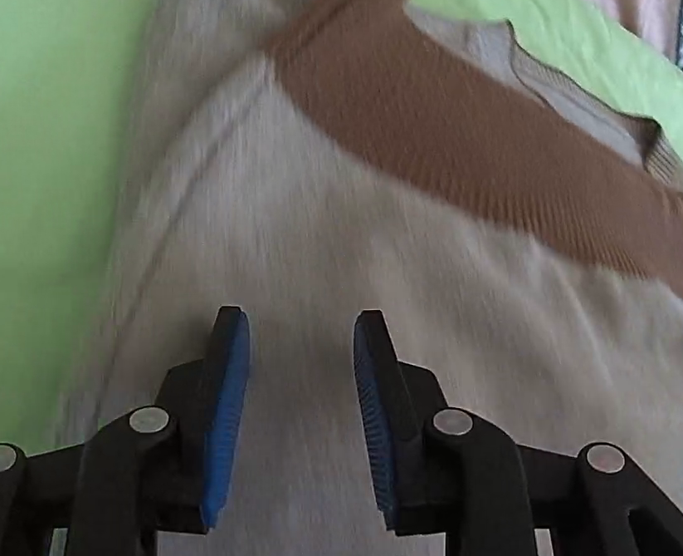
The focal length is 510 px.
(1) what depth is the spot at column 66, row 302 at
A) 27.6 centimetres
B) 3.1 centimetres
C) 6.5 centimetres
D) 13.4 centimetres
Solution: D)
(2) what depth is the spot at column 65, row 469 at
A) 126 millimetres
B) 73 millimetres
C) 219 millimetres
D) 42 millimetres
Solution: B)
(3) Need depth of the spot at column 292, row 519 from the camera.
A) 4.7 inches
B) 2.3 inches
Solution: A)
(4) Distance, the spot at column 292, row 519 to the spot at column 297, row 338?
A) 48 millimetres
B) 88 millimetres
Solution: A)
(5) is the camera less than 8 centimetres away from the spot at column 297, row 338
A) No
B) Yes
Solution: A)
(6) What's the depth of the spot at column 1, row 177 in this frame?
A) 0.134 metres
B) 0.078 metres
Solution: A)
